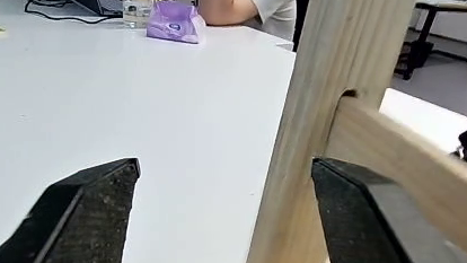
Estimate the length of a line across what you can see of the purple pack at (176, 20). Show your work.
True size ≈ 7.6 cm
Opposite edges: (173, 39), (179, 4)
Size in the image = √((179 - 173)² + (39 - 4)²) = 36 px
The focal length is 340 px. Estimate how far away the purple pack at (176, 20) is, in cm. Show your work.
Distance = focal length × true size / size in the image = 340 × 7.6 / 36 = 71.8 cm
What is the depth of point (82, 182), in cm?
7.4
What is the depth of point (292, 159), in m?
0.128
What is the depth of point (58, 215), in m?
0.064
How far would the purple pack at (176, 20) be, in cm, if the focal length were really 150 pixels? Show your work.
Distance = focal length × true size / size in the image = 150 × 7.6 / 36 = 31.7 cm
